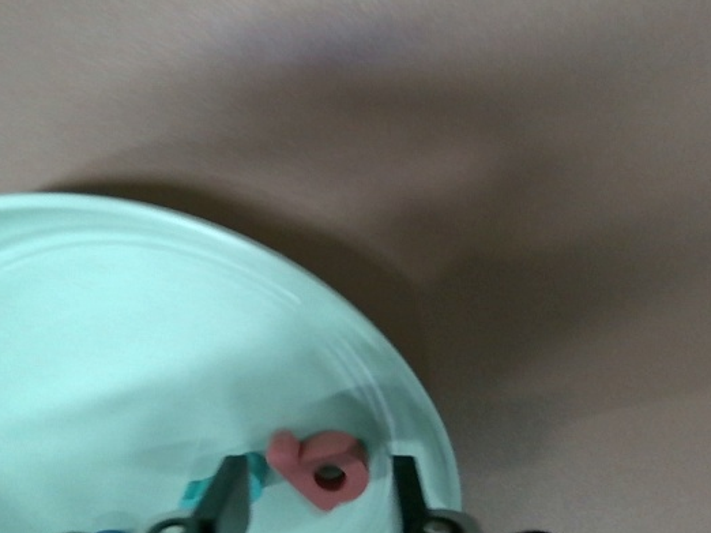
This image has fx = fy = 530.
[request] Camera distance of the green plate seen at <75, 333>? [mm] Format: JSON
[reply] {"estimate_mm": 156}
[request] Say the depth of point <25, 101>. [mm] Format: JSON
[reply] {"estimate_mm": 136}
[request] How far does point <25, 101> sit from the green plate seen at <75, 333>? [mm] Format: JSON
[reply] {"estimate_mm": 66}
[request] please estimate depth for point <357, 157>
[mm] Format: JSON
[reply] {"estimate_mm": 138}
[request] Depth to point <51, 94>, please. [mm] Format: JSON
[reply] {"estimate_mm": 135}
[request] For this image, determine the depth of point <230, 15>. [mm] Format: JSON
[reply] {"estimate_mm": 126}
